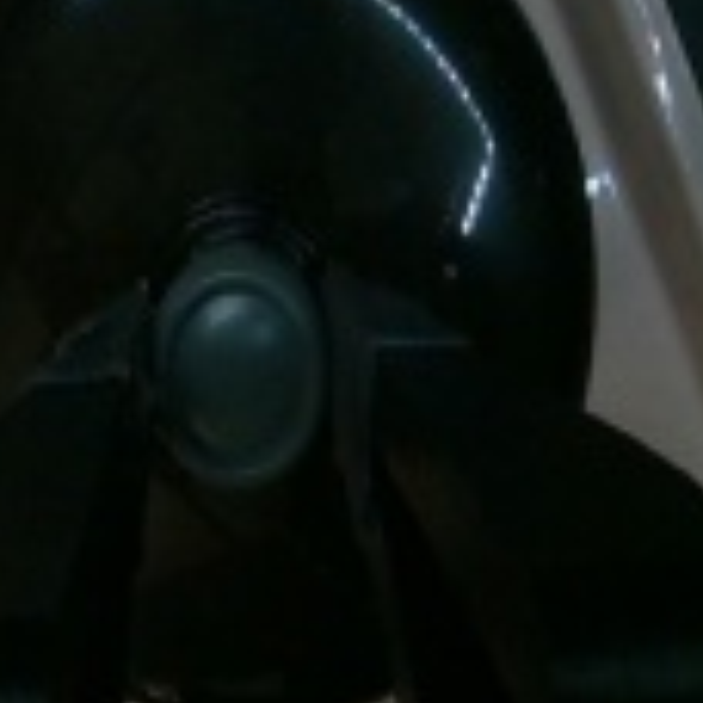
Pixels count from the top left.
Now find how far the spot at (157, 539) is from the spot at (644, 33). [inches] 3.6in or so.
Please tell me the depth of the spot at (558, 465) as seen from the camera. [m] Approximately 0.095m.
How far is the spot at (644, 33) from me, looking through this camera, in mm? Around 146mm.
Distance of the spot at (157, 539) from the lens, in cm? Its depth is about 14.5cm.
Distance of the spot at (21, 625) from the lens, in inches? Estimated at 2.9in.
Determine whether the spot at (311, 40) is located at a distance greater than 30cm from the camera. nope
